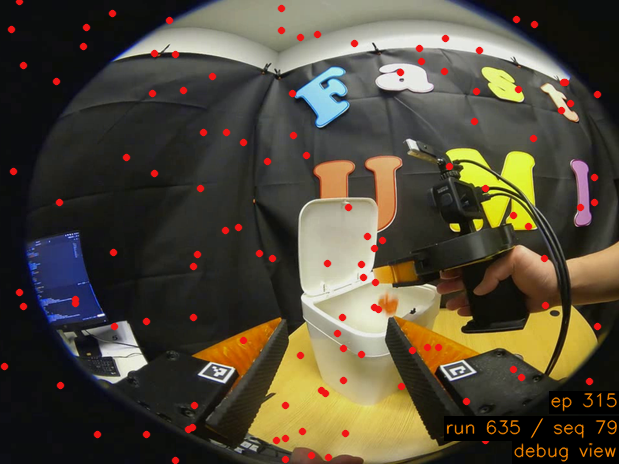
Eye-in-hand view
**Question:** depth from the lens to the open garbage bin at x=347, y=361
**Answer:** 240 millimetres

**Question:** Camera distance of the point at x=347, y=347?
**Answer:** 222 millimetres

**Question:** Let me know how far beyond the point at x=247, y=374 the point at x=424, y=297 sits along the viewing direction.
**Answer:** 242 millimetres

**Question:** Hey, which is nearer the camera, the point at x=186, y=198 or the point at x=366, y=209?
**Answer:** the point at x=366, y=209

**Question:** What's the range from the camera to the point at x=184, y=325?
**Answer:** 636 millimetres

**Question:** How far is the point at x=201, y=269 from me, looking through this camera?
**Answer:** 683 millimetres

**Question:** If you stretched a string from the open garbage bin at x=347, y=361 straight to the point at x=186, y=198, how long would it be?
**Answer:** 724 millimetres

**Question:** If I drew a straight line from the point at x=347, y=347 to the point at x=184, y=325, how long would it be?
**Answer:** 740 millimetres

